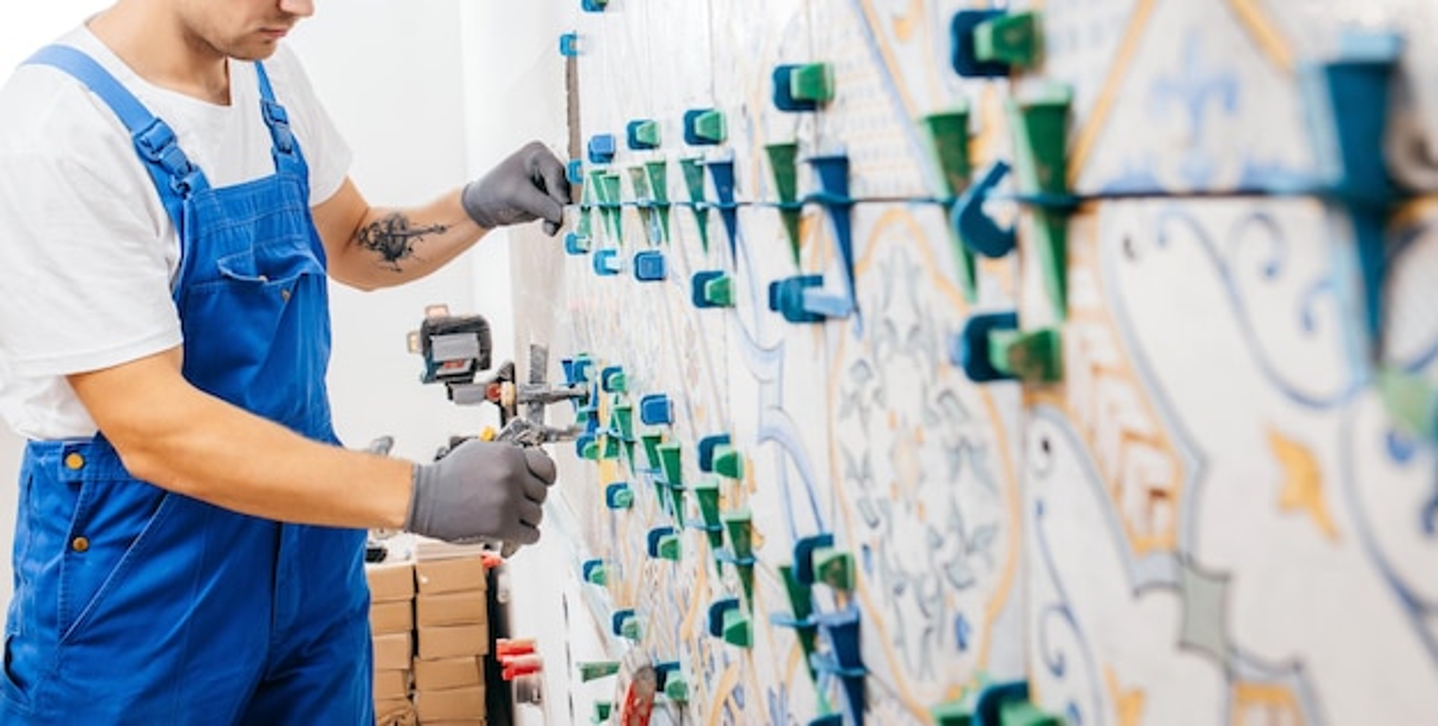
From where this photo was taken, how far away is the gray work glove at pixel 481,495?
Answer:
Depth: 1.66 metres.
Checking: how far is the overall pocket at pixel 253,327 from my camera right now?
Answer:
The camera is 1.77 metres from the overall pocket at pixel 253,327.
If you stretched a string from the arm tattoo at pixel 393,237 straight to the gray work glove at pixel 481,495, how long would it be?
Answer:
It's about 0.54 metres.
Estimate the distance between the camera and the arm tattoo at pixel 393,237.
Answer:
2.13 metres.
